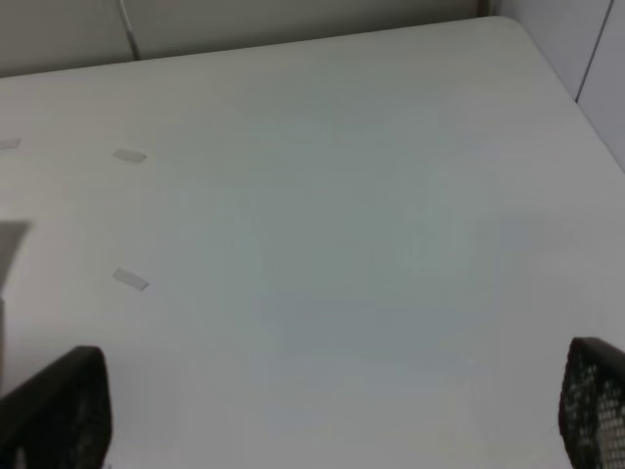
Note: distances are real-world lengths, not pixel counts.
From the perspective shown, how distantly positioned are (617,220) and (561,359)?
0.14 metres

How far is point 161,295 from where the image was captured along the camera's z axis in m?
0.46

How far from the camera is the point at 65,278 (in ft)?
1.57

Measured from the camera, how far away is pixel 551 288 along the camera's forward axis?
0.43m

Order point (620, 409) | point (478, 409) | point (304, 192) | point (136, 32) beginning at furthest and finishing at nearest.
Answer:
point (136, 32), point (304, 192), point (478, 409), point (620, 409)

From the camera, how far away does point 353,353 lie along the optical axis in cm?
41.0

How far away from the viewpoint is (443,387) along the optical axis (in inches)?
15.29

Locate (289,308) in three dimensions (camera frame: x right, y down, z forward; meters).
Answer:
(-0.016, 0.053, 0.440)

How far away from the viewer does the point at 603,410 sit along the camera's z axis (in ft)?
0.34

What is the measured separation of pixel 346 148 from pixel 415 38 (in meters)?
0.19

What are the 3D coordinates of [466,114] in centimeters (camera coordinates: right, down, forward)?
(15.0, -11.8, 56.8)

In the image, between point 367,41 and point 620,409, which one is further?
point 367,41

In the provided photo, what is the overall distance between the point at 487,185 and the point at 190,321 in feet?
0.89

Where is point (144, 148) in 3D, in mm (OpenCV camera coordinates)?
(-163, -88, 581)

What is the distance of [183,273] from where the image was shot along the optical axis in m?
0.47

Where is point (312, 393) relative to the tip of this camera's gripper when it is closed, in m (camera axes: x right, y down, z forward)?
(-0.003, 0.073, 0.274)

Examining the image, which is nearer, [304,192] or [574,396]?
[574,396]

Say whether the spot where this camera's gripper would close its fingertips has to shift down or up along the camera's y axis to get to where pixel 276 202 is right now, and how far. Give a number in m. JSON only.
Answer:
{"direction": "up", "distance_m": 0.062}

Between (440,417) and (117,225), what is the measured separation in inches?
12.30

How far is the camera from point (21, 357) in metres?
0.43

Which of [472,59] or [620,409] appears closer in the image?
[620,409]

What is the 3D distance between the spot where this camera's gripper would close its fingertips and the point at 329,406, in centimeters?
27.9

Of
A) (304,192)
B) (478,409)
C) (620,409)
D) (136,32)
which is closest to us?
(620,409)

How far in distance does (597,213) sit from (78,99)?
0.53 m

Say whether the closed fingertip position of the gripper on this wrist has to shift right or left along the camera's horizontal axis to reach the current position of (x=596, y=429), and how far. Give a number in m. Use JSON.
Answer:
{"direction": "right", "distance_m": 0.047}

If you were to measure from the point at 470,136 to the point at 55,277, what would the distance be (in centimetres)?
38.2

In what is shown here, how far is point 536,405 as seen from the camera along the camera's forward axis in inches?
14.78
